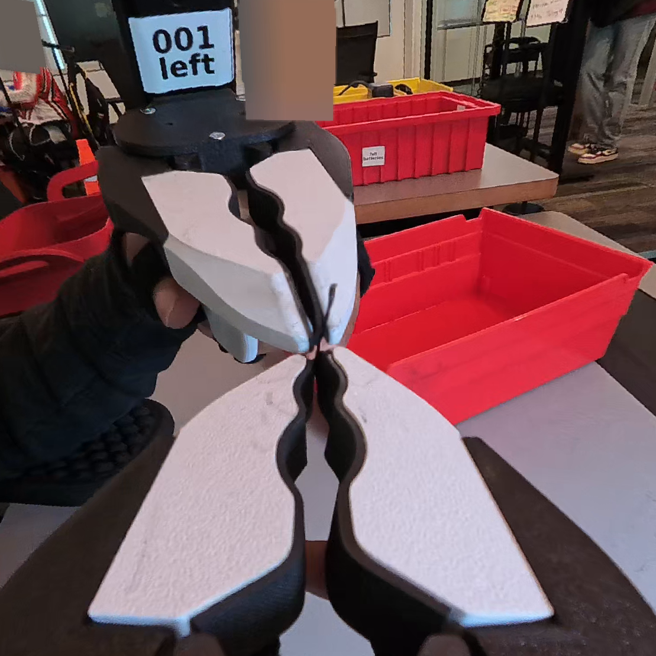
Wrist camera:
**Compute the depth difference, point 561,53 minus point 129,557. Roughly is fine.**
316 cm

**Point 645,464 — depth? Roughly is fine.**
37 cm

**Please verify whether the lens is less than 890 cm from point 605,91. Return a boolean.**
true

**What is the range offset of point 651,71 behind point 245,388? Roughly is fine.**
501 cm

**Let me know the depth of point 284,442. Roughly is fine.**
9 cm

**What's the as-the-crow-flies distance from point 561,53 to point 284,442? Roughly is fine.**
384 cm

**Estimate the distance that separates point 245,388 and point 605,91. Roughly is fine.**
426 cm

